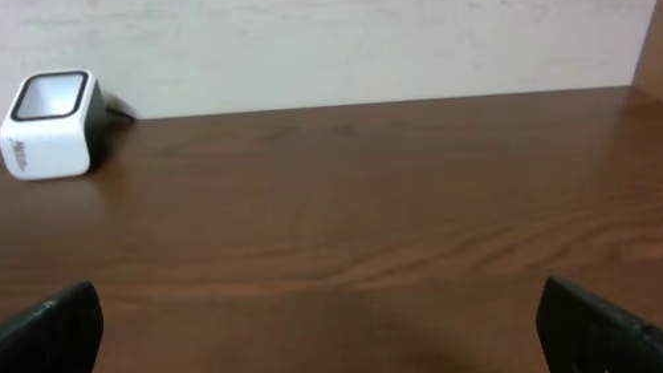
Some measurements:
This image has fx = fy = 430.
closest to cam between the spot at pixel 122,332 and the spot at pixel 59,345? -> the spot at pixel 59,345
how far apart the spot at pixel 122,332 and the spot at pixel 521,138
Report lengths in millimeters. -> 454 millimeters
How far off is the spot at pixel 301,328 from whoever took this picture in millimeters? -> 294 millimeters
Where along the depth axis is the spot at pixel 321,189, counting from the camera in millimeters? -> 431 millimeters
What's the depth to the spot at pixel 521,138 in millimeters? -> 511 millimeters
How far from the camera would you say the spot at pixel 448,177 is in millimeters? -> 446 millimeters
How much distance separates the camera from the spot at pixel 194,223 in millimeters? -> 389 millimeters
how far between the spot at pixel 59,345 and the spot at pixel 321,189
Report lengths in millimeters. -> 358 millimeters
